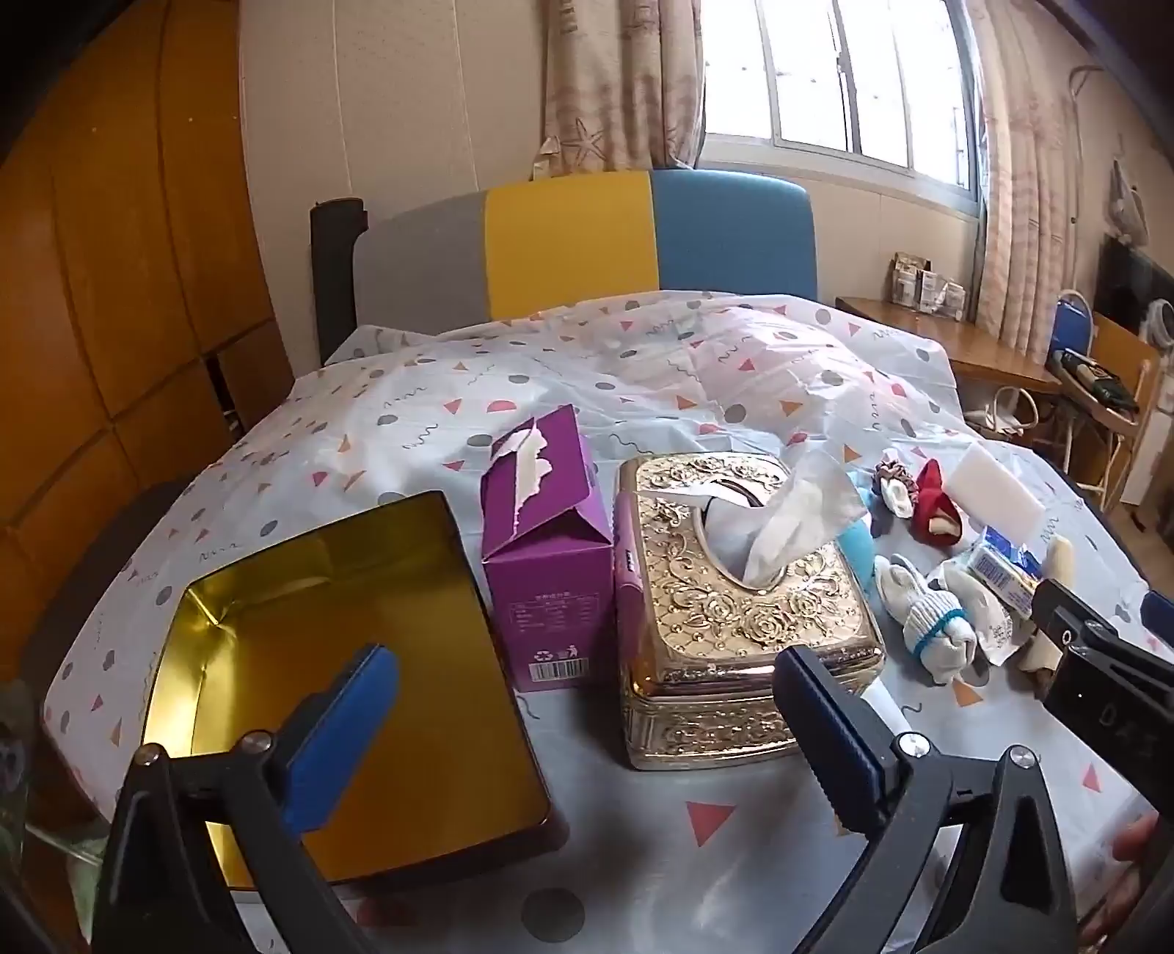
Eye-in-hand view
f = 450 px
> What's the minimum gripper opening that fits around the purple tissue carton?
2.3 in
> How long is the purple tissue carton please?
6.2 in
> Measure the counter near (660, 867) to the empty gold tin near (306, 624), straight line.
12.3 in
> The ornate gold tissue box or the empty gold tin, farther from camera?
the empty gold tin
